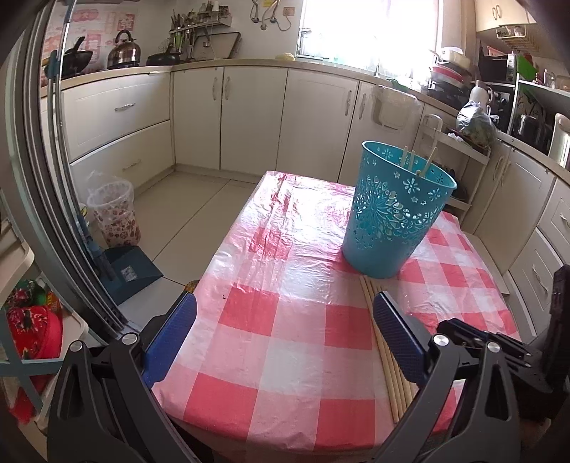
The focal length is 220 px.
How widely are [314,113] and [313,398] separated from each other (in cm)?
123.7

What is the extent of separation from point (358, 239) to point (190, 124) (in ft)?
4.618

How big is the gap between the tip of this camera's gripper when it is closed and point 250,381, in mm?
114

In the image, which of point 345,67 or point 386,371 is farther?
point 345,67

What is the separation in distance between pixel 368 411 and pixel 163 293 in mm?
779

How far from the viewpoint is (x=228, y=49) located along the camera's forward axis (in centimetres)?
123.2

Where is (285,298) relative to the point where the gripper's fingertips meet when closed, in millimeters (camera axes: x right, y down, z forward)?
(3, 45, 122)

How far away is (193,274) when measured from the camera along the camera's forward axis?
2.687 feet

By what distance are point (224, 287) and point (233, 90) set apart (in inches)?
48.87

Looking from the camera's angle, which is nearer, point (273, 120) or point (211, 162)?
point (273, 120)

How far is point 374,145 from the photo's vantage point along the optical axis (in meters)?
0.284

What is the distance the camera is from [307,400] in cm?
15.7

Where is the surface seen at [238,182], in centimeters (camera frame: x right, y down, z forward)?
(-30.8, -33.4, 144.8)

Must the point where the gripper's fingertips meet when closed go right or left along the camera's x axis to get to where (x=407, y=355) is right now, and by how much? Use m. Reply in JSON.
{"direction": "right", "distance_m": 0.050}

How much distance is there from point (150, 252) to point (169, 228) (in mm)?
190

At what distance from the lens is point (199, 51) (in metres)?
1.234

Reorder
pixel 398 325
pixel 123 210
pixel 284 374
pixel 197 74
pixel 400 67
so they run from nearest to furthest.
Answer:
pixel 398 325 → pixel 284 374 → pixel 123 210 → pixel 197 74 → pixel 400 67

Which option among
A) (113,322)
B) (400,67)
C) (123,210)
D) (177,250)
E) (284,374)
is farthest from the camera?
(400,67)

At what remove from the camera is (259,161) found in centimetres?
133.5

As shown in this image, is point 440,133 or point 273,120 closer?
point 440,133

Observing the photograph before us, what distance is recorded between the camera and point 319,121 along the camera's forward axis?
110.7 centimetres

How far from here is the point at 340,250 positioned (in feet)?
1.102

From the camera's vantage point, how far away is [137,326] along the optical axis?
578mm

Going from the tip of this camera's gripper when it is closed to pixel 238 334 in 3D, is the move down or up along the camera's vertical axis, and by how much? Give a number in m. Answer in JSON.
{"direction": "down", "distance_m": 0.072}

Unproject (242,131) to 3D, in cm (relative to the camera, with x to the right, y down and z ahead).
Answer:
(-25.0, -61.3, 122.8)

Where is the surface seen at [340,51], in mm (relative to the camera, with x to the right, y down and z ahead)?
(440, -1402, 1232)

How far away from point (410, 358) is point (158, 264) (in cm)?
95.4
